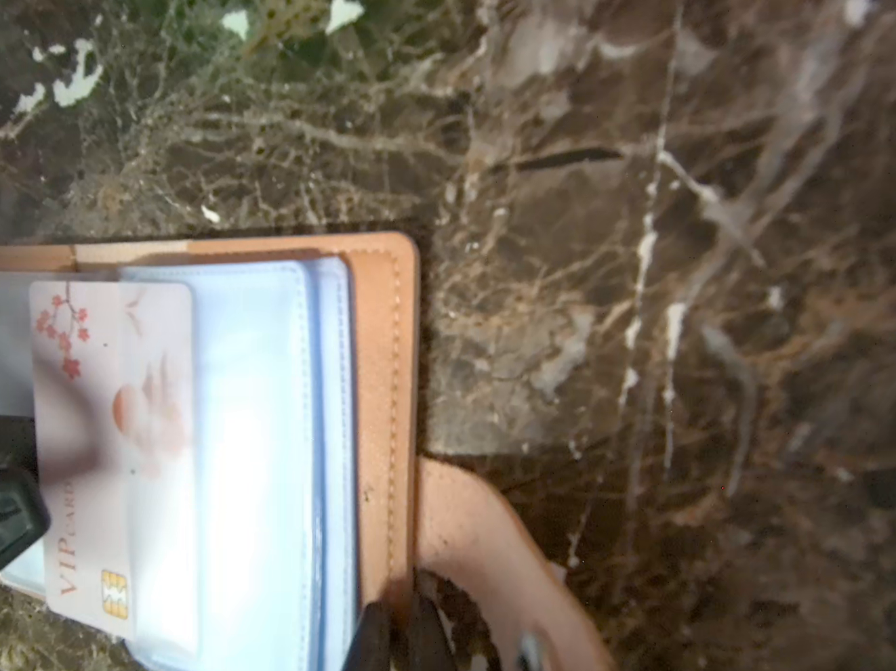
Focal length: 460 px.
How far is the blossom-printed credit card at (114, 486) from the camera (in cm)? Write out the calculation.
Physical span ≈ 8.5 cm
Edges: (110, 282), (118, 635)
Apparent span = √((118 − 110)² + (635 − 282)²) = 353 px
Distance = focal length × physical span ÷ apparent span = 460 × 8.5 ÷ 353 = 11.1 cm
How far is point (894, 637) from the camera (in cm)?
6.6
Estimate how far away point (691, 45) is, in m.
0.070
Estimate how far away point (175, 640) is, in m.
0.111
